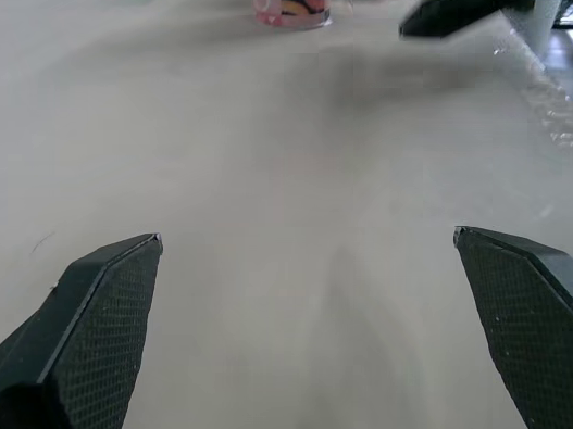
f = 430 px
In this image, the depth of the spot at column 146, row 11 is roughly 17 inches.
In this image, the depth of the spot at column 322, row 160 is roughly 8 inches.
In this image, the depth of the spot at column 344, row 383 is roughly 5 inches.
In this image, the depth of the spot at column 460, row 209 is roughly 7 inches.
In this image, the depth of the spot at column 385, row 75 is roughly 11 inches.
